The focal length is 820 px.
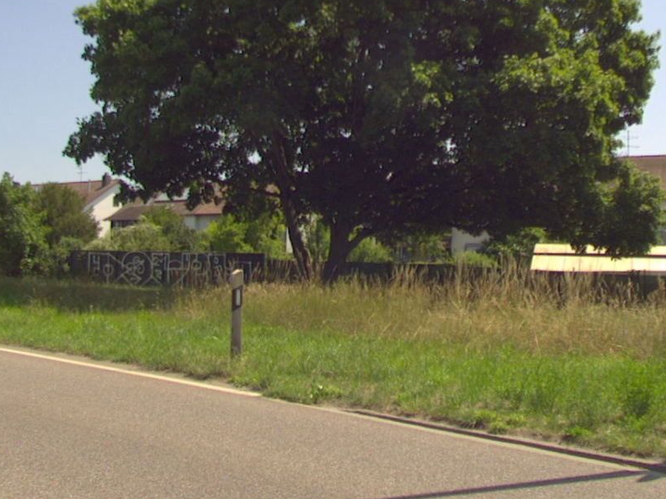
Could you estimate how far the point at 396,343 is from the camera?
12105 millimetres

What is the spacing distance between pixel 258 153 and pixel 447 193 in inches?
384

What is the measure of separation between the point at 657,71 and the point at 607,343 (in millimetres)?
17853

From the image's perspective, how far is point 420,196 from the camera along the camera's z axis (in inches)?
1072

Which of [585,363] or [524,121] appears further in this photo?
[524,121]

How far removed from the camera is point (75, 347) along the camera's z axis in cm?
1143

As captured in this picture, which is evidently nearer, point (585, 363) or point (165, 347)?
point (585, 363)

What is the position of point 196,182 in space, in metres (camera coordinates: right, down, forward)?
(-4.68, -2.25, 28.23)

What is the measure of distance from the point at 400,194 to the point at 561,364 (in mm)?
19251

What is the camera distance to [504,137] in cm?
2017

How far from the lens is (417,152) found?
23492 millimetres

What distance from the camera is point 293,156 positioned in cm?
3003

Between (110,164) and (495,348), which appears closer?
(495,348)

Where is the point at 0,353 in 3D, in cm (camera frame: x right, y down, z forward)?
(-470, 143, 1165)

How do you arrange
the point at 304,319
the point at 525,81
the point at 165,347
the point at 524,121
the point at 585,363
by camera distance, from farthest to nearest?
the point at 524,121 → the point at 525,81 → the point at 304,319 → the point at 165,347 → the point at 585,363

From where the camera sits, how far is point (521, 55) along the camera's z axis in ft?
72.5

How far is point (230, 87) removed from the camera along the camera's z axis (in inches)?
784

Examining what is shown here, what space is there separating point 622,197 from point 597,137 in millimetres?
7218

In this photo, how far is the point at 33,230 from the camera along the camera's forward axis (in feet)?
129

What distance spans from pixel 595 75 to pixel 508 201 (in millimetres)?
7552

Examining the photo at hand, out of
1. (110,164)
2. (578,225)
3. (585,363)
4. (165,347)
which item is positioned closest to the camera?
(585,363)

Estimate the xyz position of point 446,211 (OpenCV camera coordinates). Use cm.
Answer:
(375, -123, 2717)

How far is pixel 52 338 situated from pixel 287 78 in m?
10.6
